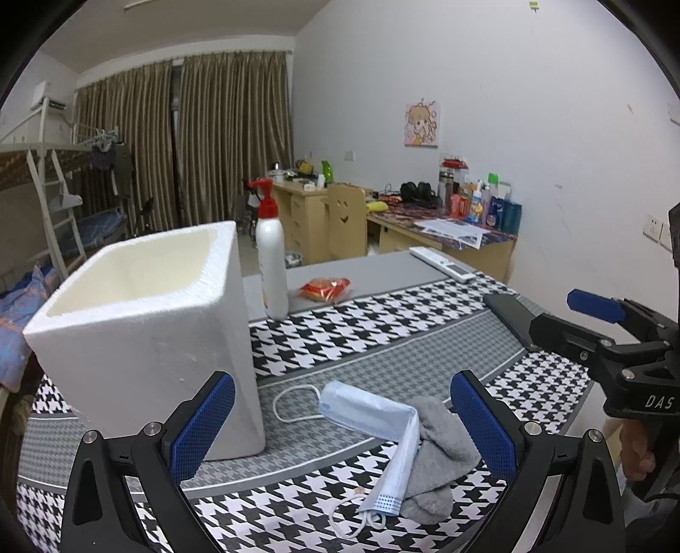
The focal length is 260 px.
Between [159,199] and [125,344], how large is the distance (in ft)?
12.192

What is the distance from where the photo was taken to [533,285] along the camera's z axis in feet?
3.191

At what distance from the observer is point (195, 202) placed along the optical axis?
2.995 metres

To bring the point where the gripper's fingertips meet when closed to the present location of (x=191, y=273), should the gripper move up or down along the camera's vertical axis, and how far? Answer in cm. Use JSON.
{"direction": "up", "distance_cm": 5.9}

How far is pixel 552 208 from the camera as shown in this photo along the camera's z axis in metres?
0.801

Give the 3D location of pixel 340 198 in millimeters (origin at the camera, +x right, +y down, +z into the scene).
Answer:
(-9, -467, 1188)

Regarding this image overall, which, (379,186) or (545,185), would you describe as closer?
(545,185)

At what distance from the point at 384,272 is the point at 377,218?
0.553 m

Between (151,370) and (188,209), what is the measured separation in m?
3.694

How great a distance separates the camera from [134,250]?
0.699 feet

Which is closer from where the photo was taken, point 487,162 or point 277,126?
point 487,162

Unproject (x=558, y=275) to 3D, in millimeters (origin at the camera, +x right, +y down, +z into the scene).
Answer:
(936, -88, 849)

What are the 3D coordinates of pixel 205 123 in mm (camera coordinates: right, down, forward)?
(-1800, -2274, 2538)

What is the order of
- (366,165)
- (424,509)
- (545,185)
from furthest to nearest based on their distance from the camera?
1. (366,165)
2. (545,185)
3. (424,509)

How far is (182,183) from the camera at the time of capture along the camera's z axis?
9.119 feet

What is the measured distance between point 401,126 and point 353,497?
1.852m

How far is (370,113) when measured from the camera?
65.85 inches

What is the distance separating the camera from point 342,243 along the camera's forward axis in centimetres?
131.1

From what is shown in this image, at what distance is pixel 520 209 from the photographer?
93.3 centimetres

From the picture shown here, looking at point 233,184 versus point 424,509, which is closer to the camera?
point 424,509

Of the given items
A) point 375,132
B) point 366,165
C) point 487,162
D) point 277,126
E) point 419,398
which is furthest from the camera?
point 277,126

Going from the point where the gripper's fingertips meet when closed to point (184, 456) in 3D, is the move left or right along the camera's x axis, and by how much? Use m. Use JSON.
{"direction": "left", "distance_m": 0.050}

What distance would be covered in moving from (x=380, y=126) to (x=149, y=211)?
2299 mm

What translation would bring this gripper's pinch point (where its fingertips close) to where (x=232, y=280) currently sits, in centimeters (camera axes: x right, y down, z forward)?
(-7.5, -4.5, 3.6)

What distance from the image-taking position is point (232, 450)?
0.178 metres

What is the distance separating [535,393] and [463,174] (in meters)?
1.226

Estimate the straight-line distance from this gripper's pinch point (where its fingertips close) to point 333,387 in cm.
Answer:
10.9
